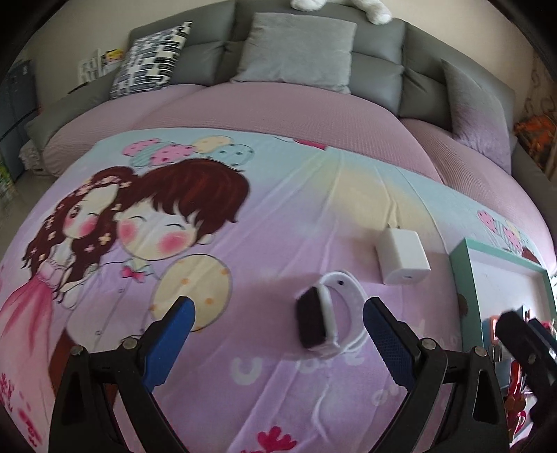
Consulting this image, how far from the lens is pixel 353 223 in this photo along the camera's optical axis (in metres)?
0.196

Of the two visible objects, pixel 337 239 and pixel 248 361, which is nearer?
pixel 248 361

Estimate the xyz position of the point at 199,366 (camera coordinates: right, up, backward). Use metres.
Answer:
(-0.050, -0.082, -0.114)

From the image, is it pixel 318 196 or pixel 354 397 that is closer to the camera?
pixel 354 397

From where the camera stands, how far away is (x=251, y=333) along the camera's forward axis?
133 mm

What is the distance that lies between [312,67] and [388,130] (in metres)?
0.372

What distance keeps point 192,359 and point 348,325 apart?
110 mm

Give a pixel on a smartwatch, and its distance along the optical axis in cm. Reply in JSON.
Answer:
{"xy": [314, 322], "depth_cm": 12.2}

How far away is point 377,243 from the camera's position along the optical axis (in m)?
0.178

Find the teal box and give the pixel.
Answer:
(466,265)

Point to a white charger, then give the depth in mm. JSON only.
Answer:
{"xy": [402, 258], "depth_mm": 148}

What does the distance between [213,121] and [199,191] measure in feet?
0.785

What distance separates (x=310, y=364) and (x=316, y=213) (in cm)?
13.3

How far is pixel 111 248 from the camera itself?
0.522 feet

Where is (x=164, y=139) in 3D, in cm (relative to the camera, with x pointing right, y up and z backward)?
(-18.4, 16.3, -28.5)

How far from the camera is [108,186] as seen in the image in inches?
7.99

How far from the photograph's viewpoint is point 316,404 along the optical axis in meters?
0.104

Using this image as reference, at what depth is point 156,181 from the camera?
212mm

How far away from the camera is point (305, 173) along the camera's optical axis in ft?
0.784

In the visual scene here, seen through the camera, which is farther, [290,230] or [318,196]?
[318,196]
